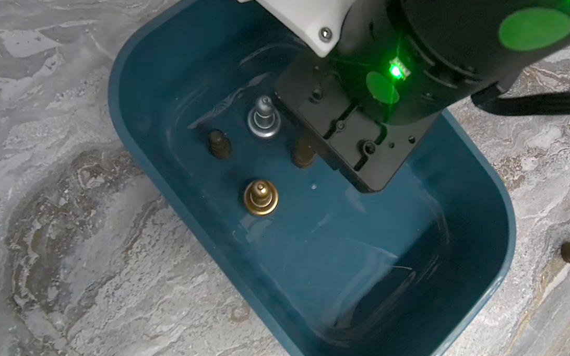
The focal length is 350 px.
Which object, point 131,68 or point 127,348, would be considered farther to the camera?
point 127,348

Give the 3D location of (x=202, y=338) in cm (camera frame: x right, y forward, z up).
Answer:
(-5.4, 23.8, -10.2)

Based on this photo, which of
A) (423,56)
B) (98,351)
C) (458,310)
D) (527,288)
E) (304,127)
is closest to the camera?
(423,56)

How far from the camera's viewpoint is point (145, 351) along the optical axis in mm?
235

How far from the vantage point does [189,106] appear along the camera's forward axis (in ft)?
0.883

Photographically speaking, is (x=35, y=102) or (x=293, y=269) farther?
(x=35, y=102)

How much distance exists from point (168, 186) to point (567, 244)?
310mm

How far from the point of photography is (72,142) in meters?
0.263

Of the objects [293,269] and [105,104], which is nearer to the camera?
[293,269]

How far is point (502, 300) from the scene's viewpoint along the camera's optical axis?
0.254 metres

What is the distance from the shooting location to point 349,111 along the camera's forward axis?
0.150 m

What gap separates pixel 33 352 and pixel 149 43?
19.1 centimetres

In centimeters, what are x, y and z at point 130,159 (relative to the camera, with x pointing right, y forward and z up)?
(-10.5, 26.3, 1.1)

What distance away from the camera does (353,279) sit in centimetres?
24.8

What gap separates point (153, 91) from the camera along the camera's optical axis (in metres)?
0.243

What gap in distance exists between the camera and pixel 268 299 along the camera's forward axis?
23.0cm

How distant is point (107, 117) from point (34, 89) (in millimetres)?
50

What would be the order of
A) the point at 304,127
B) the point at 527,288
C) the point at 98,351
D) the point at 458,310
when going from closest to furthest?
the point at 304,127, the point at 458,310, the point at 98,351, the point at 527,288

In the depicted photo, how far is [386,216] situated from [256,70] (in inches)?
5.65

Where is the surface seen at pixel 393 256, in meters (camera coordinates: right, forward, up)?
(0.083, 0.254, -0.056)

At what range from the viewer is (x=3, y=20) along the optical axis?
280 millimetres

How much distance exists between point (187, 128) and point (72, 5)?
11.9cm

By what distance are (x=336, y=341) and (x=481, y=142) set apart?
0.639 feet
